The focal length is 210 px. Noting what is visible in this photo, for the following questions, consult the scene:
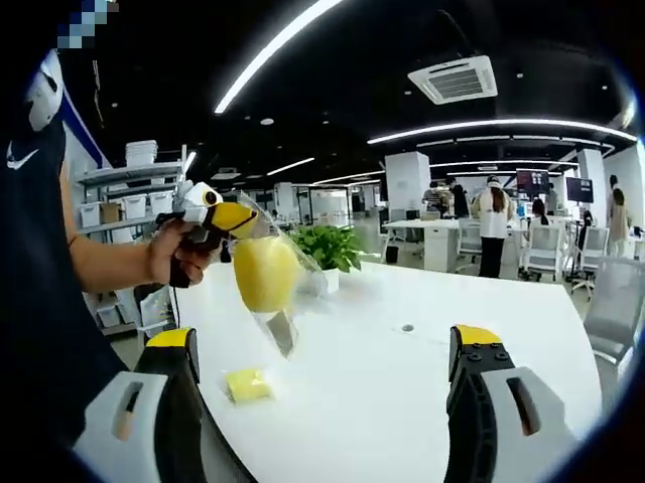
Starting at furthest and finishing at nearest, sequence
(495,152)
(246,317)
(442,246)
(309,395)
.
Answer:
(495,152) → (442,246) → (246,317) → (309,395)

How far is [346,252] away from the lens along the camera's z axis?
90.4cm

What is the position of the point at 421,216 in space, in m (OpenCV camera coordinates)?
(1.961, -0.416, 3.942)

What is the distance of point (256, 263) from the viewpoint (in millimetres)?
173

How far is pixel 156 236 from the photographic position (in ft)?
0.783

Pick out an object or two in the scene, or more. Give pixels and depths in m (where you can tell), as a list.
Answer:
- small potted green plant [325,251]: 0.882 m
- white worktop [423,392]: 0.332 m
- small flat yellow silicone block [248,384]: 0.366 m
- clear plastic bag [270,287]

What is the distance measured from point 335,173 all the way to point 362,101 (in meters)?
2.942

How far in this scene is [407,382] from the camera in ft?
1.239

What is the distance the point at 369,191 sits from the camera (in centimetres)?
585.6

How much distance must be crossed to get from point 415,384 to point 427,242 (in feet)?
9.755

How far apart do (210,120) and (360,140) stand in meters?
3.196

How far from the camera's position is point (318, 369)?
468mm

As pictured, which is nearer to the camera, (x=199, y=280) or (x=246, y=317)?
(x=199, y=280)

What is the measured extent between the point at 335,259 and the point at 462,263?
311.2cm

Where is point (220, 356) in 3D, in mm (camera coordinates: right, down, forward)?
(-311, 358, 509)

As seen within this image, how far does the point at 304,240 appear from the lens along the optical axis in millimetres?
893

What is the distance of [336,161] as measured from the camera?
552.8 cm

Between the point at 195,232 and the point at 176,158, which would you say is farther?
the point at 176,158
